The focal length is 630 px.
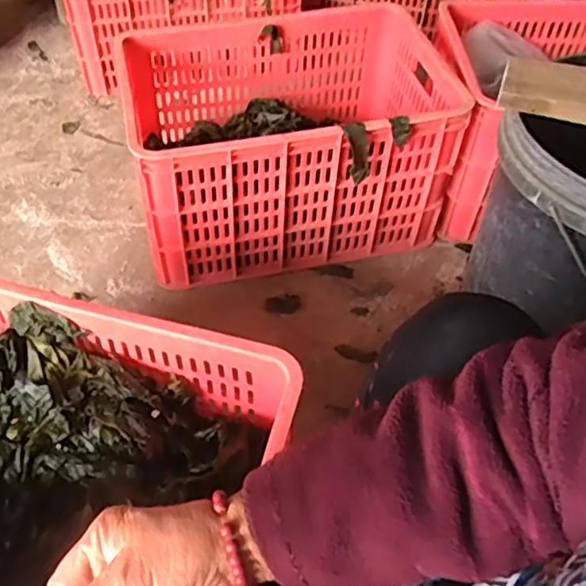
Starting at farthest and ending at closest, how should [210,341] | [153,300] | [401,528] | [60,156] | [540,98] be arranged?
[60,156] > [153,300] > [540,98] > [210,341] > [401,528]

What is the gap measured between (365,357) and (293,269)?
0.227 m

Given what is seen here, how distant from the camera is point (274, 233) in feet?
3.630

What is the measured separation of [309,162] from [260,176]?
0.081 metres

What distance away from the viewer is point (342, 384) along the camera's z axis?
1.014 metres

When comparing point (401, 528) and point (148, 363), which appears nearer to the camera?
point (401, 528)

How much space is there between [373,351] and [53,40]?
4.489 feet

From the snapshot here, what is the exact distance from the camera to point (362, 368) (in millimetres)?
1029

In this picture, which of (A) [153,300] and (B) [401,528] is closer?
(B) [401,528]

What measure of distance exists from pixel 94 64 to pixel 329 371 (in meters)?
0.986

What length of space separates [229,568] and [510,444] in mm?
163

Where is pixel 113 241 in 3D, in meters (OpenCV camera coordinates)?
(-0.352, -0.101, 1.220)

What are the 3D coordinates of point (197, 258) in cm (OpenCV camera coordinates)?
(-16.8, -6.0, 109.4)

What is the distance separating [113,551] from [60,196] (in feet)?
3.604

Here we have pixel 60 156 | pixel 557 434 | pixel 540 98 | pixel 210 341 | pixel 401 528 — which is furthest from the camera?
pixel 60 156

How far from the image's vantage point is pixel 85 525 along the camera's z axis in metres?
0.623

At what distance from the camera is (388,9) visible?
51.25 inches

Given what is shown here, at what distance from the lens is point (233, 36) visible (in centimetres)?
120.8

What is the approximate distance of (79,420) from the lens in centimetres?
68.7

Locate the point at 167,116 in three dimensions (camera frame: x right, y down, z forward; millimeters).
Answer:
(-258, -364, 1288)

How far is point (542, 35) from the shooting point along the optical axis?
1.445m

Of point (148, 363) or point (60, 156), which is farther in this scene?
point (60, 156)

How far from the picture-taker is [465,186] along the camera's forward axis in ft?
3.789
